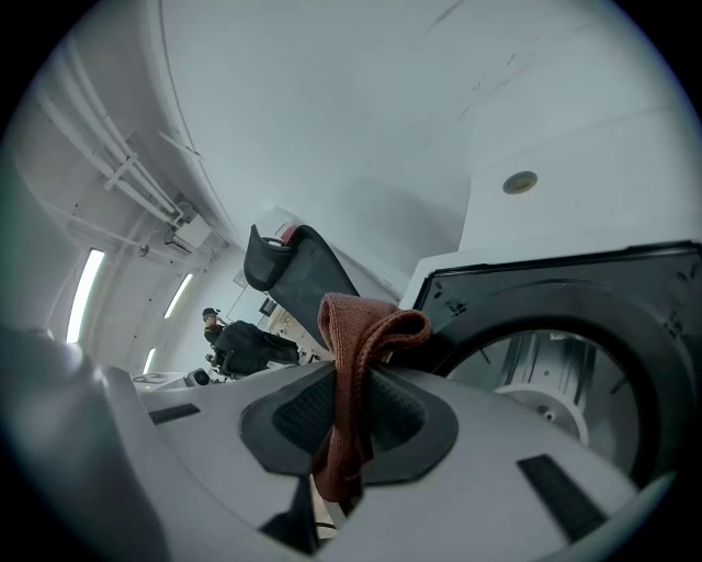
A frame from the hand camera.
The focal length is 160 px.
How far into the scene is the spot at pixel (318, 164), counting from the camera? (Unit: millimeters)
approximately 550 millimeters

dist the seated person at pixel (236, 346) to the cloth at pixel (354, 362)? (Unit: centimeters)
approximately 166.2 centimeters

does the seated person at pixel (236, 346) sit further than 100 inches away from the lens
no

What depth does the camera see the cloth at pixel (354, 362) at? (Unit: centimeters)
approximately 9.4 centimeters

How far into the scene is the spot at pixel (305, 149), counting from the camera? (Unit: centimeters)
approximately 51.1 centimeters

